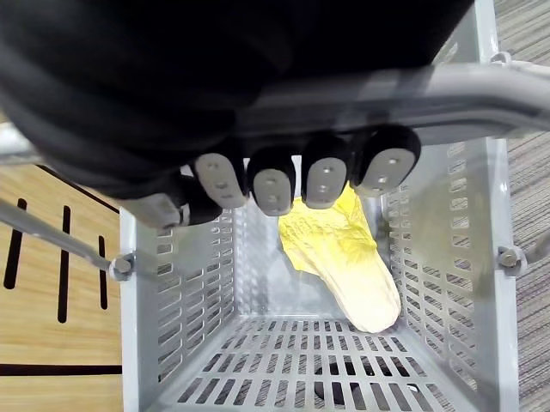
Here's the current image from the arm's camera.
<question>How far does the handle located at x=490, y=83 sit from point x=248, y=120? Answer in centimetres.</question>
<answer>5.7 cm.</answer>
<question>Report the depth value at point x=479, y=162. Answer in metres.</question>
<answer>0.150 m.</answer>
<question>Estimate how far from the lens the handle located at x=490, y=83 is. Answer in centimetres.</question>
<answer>5.8 cm.</answer>
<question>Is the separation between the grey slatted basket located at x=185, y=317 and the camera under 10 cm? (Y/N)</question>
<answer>N.</answer>
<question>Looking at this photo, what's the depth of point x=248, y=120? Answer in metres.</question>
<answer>0.069 m.</answer>
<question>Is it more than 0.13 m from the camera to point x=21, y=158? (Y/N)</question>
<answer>N.</answer>
